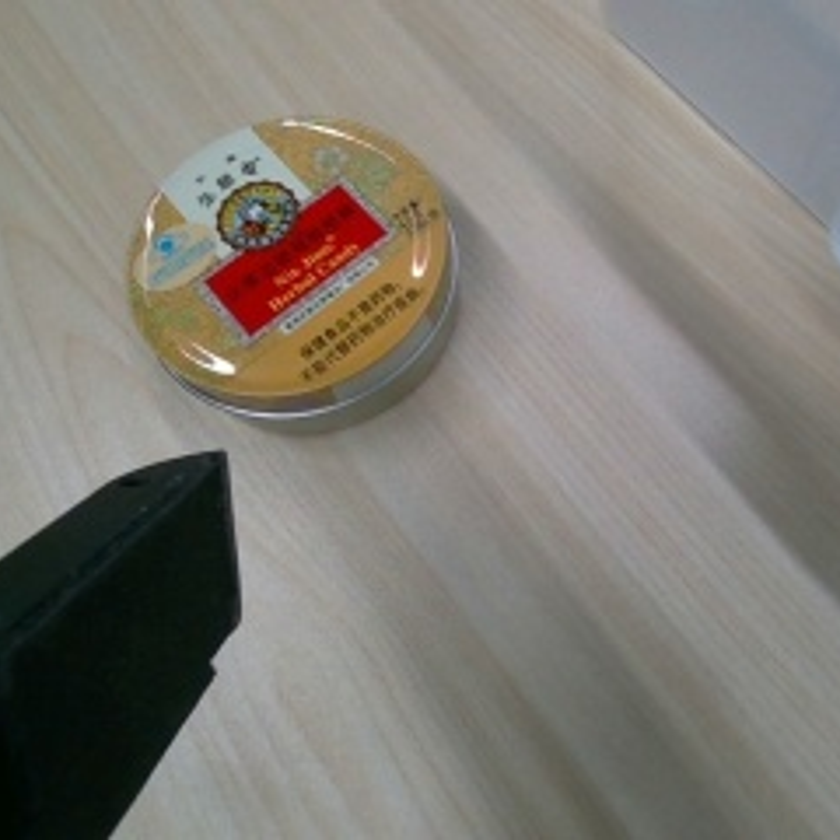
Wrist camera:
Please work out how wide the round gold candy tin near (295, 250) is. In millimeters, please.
69mm
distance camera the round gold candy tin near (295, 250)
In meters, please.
0.163m
